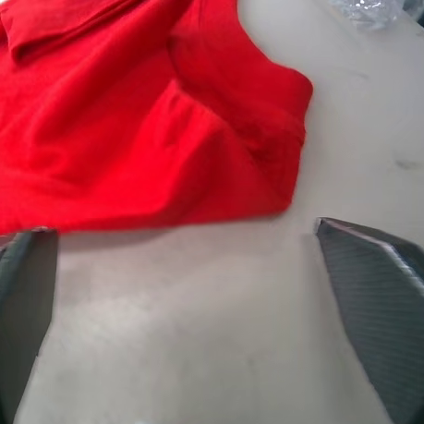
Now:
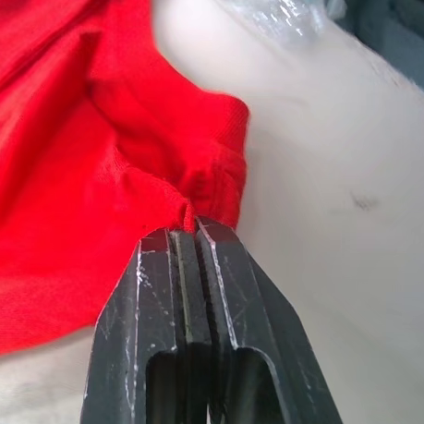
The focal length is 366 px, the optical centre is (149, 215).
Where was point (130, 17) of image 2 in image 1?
out of view
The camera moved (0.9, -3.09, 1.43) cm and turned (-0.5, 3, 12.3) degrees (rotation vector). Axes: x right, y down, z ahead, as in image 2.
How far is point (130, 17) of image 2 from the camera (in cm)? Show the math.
Same point in image 1: out of view, so can't triangulate
Depth ≈ 17.0 cm
